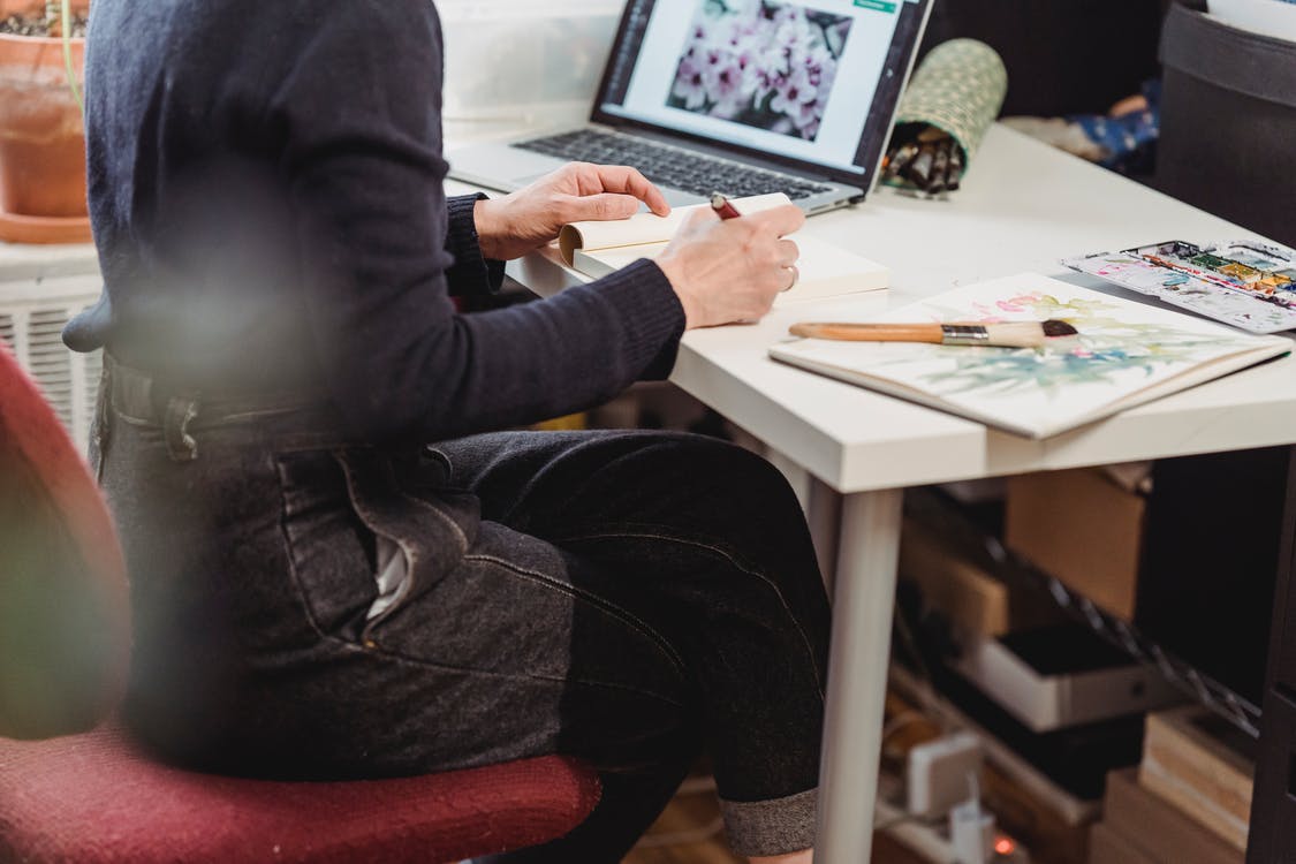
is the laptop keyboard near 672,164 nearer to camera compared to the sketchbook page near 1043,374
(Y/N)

N

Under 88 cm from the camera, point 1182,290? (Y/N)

N

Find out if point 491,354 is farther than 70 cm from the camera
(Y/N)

Y

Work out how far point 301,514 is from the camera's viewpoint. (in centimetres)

127.7 cm

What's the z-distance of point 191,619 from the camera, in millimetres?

1287 mm

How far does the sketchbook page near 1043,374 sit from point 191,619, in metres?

0.502 m

